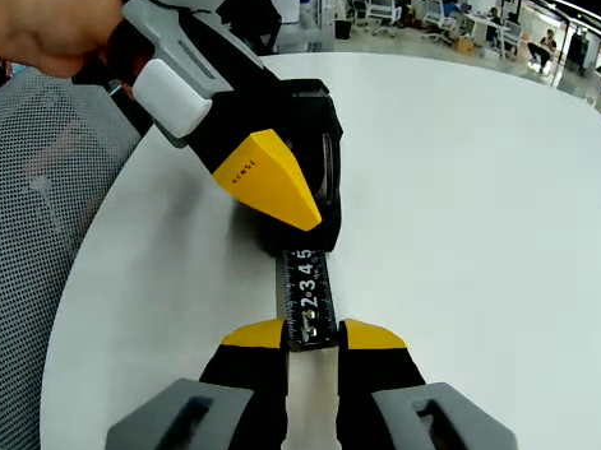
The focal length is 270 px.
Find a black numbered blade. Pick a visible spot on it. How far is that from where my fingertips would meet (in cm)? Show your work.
Where the fingertips would meet: pixel (323, 311), depth ≈ 12.5 cm
Black numbered blade: pixel (309, 290), depth ≈ 12.3 cm
Forward = object depth - fingertip depth = 12.3 - 12.5 = -0.2 cm
Right of the fingertips ≈ -0.7 cm
Down from the fingertips ≈ -1.3 cm
Distance = √(forward² + right² + down²) = √((-0.2)² + (-0.7)² + (-1.3)²) = 1.5 cm
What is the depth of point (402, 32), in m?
3.984
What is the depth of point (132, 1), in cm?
7.9
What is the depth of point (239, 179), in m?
0.117
